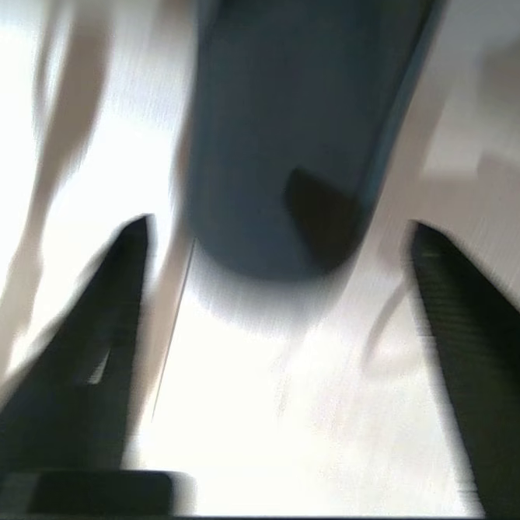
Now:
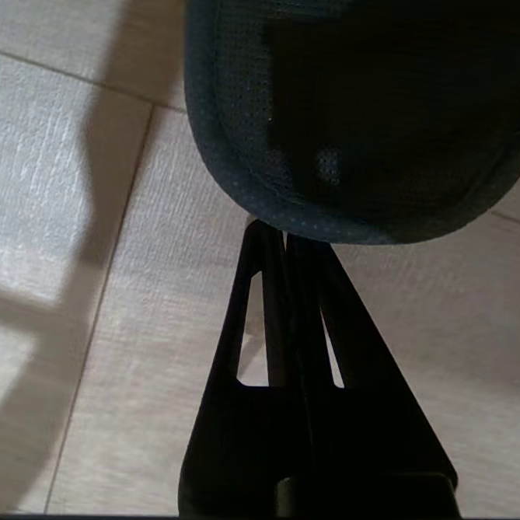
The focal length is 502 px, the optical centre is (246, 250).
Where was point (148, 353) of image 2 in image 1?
[219, 274]
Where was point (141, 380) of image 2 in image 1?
[214, 293]
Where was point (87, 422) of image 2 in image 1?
[180, 322]
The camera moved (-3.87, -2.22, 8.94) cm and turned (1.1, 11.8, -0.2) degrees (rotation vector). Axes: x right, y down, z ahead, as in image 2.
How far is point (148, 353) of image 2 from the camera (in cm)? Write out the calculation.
Same point in image 1: (219, 274)
Lens distortion: small
Without the rotation = (219, 274) rotated by (-1.1, -11.8, 0.2) degrees = (112, 284)
Disparity in y = 284 − 353 = -69 px
Pixels from centre = 284 − 250 = 34 px
Depth = (focal length × move down − pixels from centre × move ahead) / disparity = (502 × (-2.22) − 34 × 8.94) / (-69) = (-1114.44 − 303.96) / (-69) = -1418.4 / (-69) = 20.6 cm
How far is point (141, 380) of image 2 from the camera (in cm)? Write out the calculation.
Same point in image 1: (214, 293)
Lens distortion: small
Without the rotation = (214, 293) rotated by (-1.1, -11.8, 0.2) degrees = (107, 304)
Disparity in y = 304 − 380 = -76 px
Pixels from centre = 304 − 250 = 54 px
Depth = (focal length × move down − pixels from centre × move ahead) / disparity = (502 × (-2.22) − 54 × 8.94) / (-76) = (-1114.44 − 482.76) / (-76) = -1597.2 / (-76) = 21.0 cm
